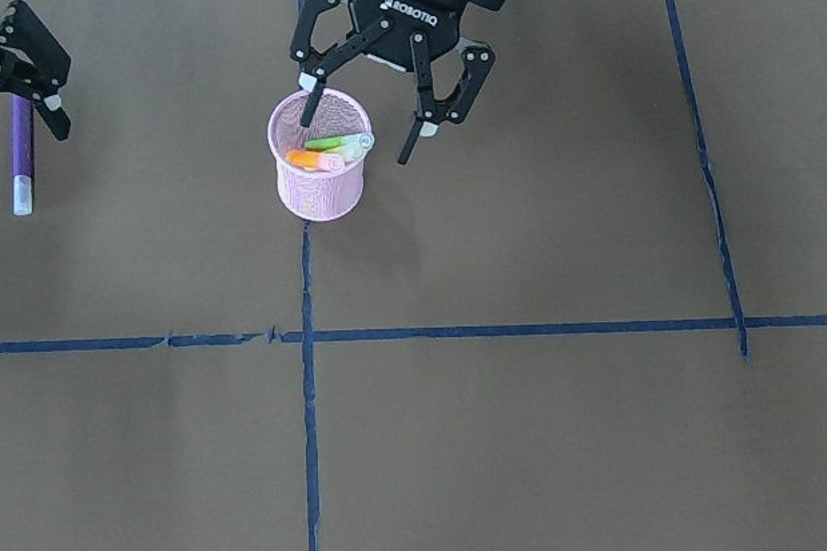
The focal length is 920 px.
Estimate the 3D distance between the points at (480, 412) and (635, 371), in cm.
14.9
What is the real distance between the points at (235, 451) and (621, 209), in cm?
43.2
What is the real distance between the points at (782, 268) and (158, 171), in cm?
60.6
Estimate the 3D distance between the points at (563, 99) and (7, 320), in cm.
58.2
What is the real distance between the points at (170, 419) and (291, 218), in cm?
21.6
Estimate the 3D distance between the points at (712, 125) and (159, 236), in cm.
56.8
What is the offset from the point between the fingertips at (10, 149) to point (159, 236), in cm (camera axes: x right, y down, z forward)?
7.3, 6.7, 17.5
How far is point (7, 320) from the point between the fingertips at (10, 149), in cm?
20.5
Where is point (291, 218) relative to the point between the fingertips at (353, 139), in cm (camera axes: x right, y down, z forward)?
-6.2, 5.8, 18.9
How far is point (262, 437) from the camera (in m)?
0.796
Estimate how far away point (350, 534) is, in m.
0.766
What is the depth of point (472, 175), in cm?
91.1
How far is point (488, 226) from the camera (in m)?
0.887
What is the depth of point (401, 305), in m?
0.849
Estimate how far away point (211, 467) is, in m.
0.785
